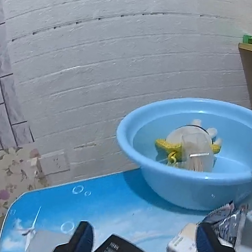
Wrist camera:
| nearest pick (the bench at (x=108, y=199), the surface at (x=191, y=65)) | the bench at (x=108, y=199) |
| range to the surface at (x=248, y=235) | 8 inches |
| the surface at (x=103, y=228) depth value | 10 inches |
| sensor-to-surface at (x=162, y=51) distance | 29 inches |
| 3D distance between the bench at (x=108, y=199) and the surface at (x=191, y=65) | 26 inches |
